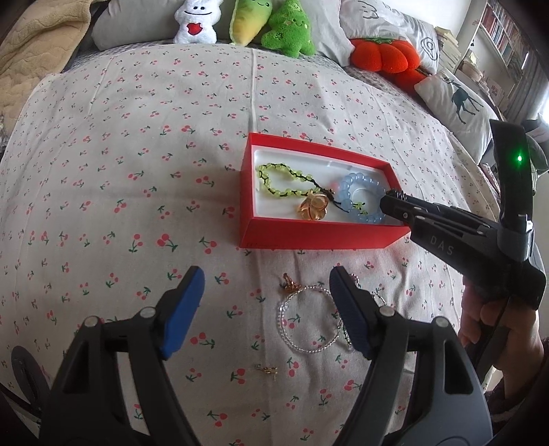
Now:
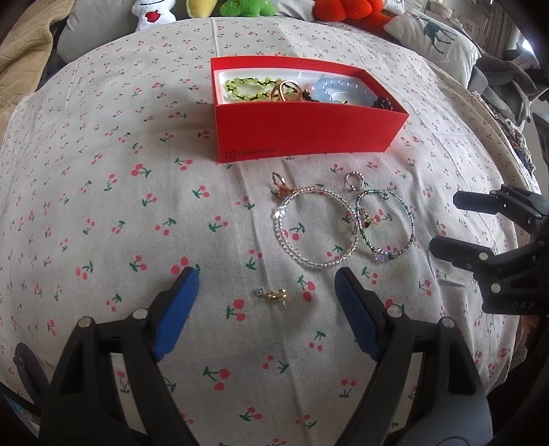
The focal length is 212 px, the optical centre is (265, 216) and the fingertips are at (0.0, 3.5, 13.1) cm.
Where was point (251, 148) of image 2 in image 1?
[270, 243]
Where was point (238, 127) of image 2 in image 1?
[266, 232]
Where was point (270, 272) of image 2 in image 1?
[268, 353]
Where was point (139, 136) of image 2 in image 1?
[165, 196]
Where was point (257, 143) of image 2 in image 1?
[277, 242]
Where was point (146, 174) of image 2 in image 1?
[172, 248]
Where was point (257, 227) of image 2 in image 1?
[264, 317]
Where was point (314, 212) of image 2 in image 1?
[311, 306]
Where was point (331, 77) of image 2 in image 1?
[357, 170]
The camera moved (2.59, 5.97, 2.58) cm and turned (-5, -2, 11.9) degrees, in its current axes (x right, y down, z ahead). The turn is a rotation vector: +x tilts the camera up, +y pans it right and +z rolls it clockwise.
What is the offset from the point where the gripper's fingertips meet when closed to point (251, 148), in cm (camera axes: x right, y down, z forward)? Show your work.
In image 1: (270, 243)
Lens distortion: small
Without the rotation = (270, 243) rotated by (5, 2, -11.9) degrees = (281, 222)
Parallax in y = 222 − 148 = 74 px
Pixels from centre = 222 − 216 = 6 px
Depth = (focal length × move down − pixels from centre × move ahead) ÷ parallax = (212 × 5.97 − 6 × 2.58) ÷ 74 = (1265.64 − 15.48) ÷ 74 = 1250.16 ÷ 74 = 16.9 cm
Right of the camera ≈ -1.2 cm
Down from the camera ≈ -5.6 cm
From the fingertips = (right, down, depth) − fingertips = (-1.2, -5.6, 16.9) − (0.0, 3.5, 13.1) = (-1.2, -9.1, 3.8) cm
Is that point where the fingertips would close? no
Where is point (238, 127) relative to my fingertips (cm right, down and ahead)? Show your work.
In image 1: (266, 232)
Lens distortion: too large to triangulate
Estimated depth ≈ 13.8 cm
Right of the camera ≈ -1.9 cm
Down from the camera ≈ -6.2 cm
From the fingertips = (right, down, depth) − fingertips = (-1.9, -6.2, 13.8) − (0.0, 3.5, 13.1) = (-1.9, -9.7, 0.7) cm
Is that point where the fingertips would close? no
